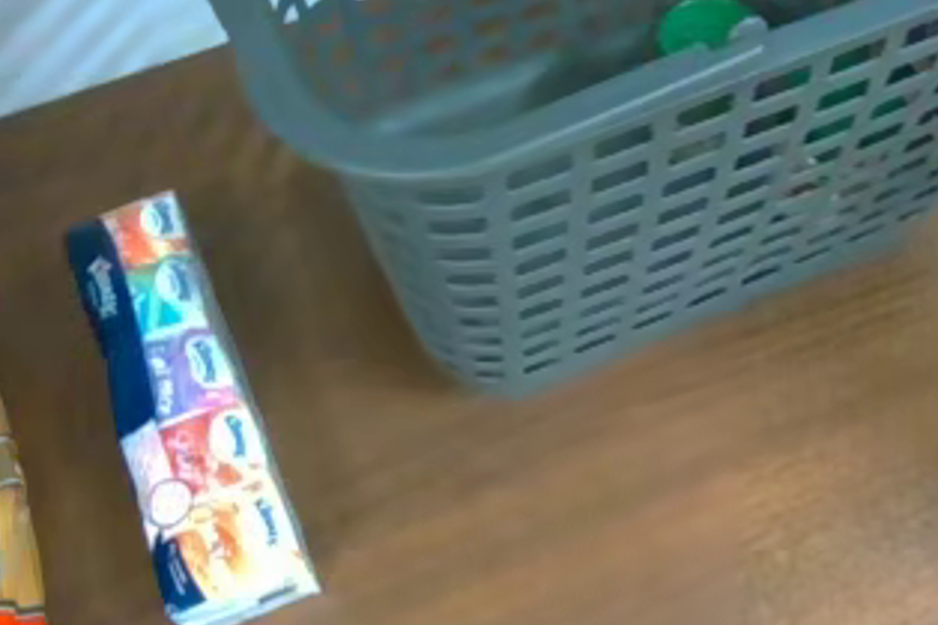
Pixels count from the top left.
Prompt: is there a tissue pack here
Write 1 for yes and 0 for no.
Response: 1

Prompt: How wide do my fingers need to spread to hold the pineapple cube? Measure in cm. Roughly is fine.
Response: Pineapple cube not visible.

